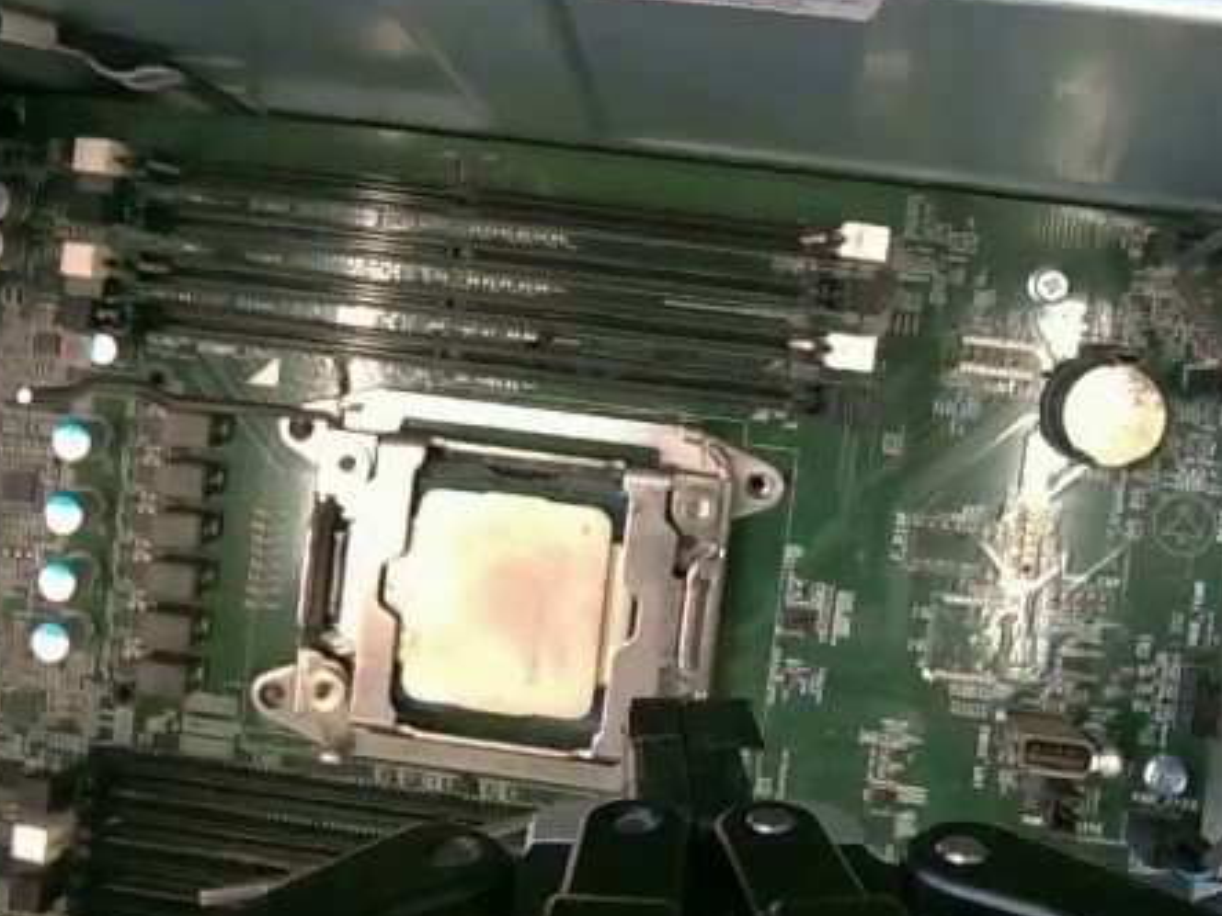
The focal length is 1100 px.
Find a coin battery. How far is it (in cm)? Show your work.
Pixel: (1099, 406)
Edges: (1041, 413), (1168, 413)
Apparent span = 1168 - 1041 = 127 px
Physical span ≈ 2.4 cm
Distance = focal length * physical span / apparent span = 1100 * 2.4 / 127 = 20.8 cm
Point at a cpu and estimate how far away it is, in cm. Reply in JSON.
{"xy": [503, 600], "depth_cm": 21.8}
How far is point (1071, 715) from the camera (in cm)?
22.1
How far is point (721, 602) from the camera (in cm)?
21.9
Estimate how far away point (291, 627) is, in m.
0.229
